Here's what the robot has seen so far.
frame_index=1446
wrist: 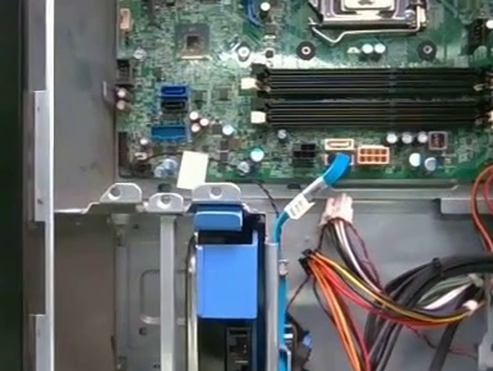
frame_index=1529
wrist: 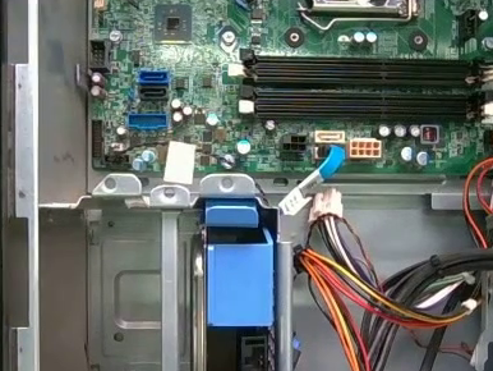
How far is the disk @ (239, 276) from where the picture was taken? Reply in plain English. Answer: 6.3 in or so.
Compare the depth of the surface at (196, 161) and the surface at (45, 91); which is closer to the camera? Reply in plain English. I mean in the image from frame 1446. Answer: The surface at (45, 91) is nearer the lens.
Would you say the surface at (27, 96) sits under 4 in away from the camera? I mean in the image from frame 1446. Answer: no
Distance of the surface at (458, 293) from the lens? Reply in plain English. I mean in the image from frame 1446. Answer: Depth: 12.1 in.
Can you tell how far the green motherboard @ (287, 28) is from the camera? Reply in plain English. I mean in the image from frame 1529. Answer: Maybe 12.2 in.
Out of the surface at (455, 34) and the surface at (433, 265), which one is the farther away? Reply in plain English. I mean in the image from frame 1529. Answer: The surface at (455, 34) is more distant.
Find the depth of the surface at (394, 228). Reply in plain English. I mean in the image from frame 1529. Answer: Depth: 12.5 in.
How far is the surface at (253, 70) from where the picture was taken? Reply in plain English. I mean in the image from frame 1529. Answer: Depth: 11.9 in.
